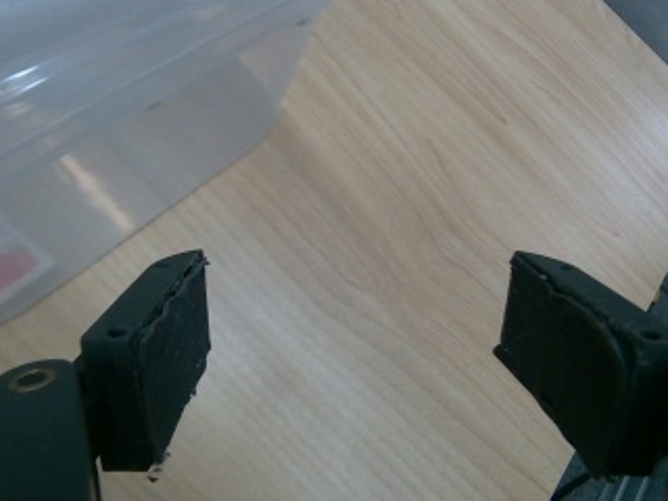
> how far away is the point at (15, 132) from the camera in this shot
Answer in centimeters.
8.9 centimeters.
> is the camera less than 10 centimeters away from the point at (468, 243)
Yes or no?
No.
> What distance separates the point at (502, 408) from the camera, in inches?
8.5 inches.
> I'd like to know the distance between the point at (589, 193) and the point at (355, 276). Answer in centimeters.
17.1 centimeters.
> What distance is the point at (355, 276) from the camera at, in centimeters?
21.6 centimeters.
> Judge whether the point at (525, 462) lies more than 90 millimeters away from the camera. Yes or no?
Yes.
